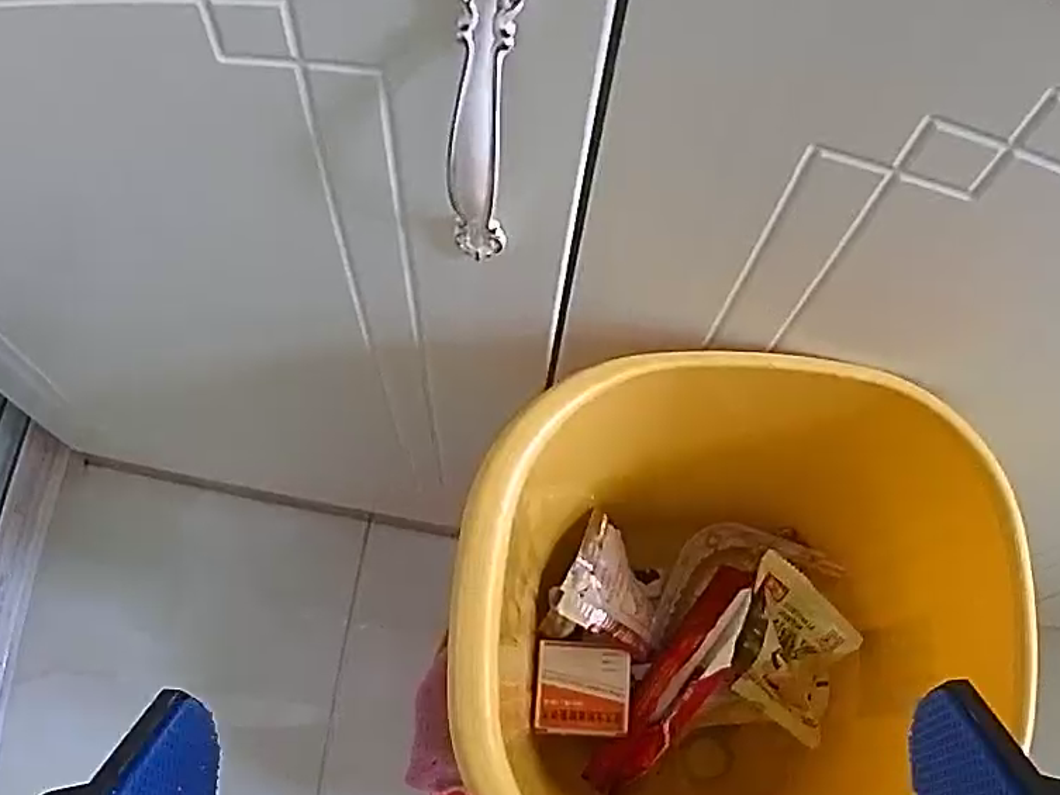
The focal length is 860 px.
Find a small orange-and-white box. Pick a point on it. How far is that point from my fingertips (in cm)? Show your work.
Where the fingertips would meet: at (561, 673), depth ~ 13.1 cm
Small orange-and-white box: at (580, 678), depth ~ 45.9 cm
Ahead = object depth - fingertip depth = 45.9 - 13.1 = 32.8 cm
Right of the fingertips ~ 1.0 cm
Down from the fingertips ~ 9.1 cm
Distance = sqrt(ahead**2 + right**2 + down**2) = sqrt(32.8**2 + 1.0**2 + 9.1**2) = 34.1 cm
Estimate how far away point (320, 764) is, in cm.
72.1
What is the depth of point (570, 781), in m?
0.45
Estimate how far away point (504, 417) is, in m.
0.46
